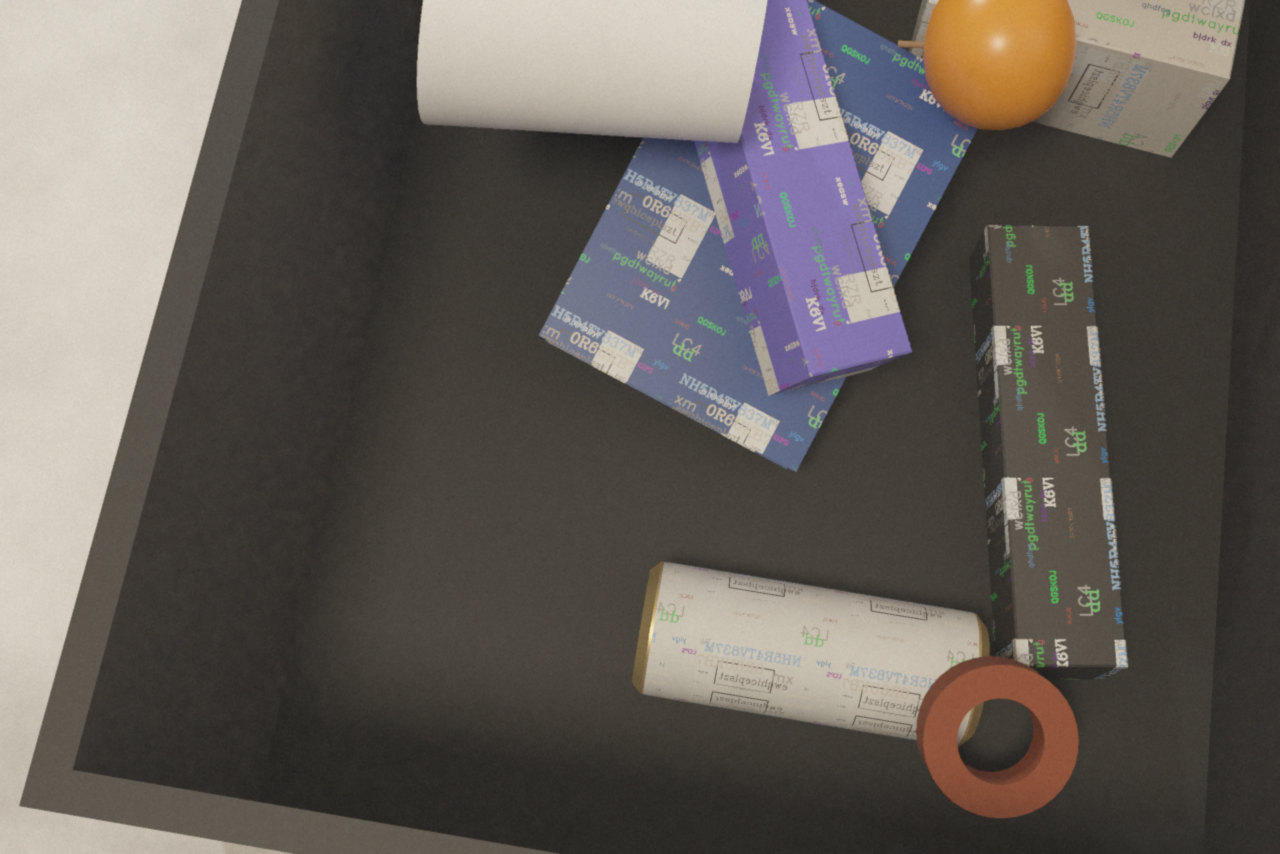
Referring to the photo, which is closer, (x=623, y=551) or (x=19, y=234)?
(x=623, y=551)

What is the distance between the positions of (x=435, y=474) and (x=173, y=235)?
16.6 centimetres

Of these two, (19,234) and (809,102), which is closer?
(809,102)

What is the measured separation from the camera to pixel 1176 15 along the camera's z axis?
650 mm

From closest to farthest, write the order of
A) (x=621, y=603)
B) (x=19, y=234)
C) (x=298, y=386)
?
(x=298, y=386) → (x=621, y=603) → (x=19, y=234)

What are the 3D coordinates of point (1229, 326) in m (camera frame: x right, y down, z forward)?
(0.262, -0.045, 0.686)

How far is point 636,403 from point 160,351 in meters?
0.264

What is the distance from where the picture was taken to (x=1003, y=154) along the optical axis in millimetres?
710

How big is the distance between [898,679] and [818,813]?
0.243 ft

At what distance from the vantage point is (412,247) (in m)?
0.692

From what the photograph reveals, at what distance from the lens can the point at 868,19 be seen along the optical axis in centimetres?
72.9

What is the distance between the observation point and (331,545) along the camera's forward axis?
0.651m

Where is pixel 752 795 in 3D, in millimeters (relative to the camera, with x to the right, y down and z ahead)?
(45, 149, 624)

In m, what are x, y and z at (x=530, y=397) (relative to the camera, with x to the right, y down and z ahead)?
(-0.048, -0.013, 0.672)

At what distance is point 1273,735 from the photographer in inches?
22.41

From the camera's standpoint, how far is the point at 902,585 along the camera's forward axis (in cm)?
65.0

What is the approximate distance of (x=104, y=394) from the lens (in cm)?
67.2

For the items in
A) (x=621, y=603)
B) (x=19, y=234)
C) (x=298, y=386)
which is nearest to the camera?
(x=298, y=386)

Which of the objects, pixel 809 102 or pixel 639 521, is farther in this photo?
pixel 639 521

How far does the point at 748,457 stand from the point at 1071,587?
0.144m

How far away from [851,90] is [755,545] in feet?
0.629

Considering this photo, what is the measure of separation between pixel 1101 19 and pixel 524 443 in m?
0.302

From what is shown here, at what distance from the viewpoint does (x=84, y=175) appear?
70.3 centimetres
